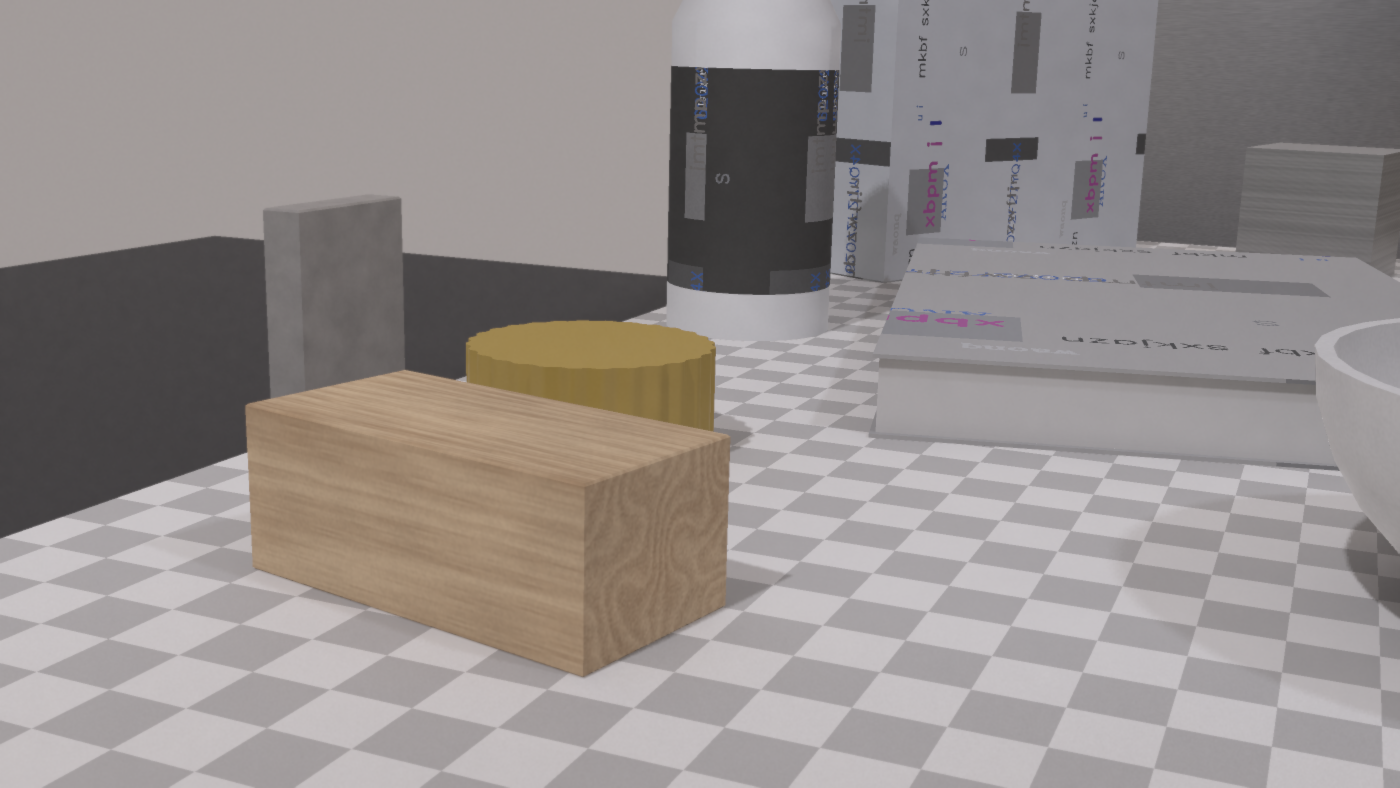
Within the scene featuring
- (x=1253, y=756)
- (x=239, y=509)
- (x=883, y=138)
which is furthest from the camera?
(x=883, y=138)

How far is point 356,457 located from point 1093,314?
247 millimetres

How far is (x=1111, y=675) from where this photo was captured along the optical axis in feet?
0.747

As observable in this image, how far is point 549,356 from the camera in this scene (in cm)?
32.8

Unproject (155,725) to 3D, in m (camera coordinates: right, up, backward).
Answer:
(-0.074, -0.045, -0.203)

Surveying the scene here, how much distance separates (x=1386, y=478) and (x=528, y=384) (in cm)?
17.0

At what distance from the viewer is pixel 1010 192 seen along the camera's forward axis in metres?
0.649

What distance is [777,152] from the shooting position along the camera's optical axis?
46.7 cm

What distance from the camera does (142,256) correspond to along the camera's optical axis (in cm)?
572.5

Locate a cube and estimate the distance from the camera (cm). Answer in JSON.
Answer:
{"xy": [1321, 202], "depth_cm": 62.9}

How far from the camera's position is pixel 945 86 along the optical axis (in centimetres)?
60.8

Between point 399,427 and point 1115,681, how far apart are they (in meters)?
0.119

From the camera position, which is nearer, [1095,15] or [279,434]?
[279,434]

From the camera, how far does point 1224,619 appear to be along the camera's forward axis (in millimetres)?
252

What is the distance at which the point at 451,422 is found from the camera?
9.76 inches

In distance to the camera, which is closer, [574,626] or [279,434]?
[574,626]

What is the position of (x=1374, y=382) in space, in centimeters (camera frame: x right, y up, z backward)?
(10.4, 0.2, -23.1)

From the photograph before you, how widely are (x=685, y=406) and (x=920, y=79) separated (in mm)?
310
